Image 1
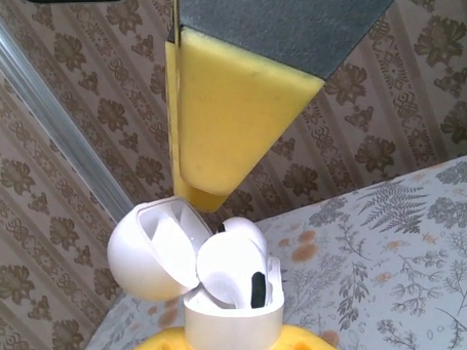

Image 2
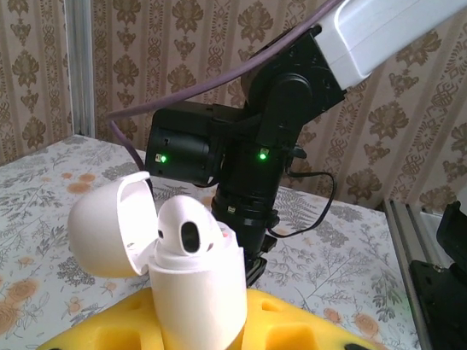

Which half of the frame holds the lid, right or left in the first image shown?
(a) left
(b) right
(a)
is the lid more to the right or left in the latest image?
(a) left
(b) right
(a)
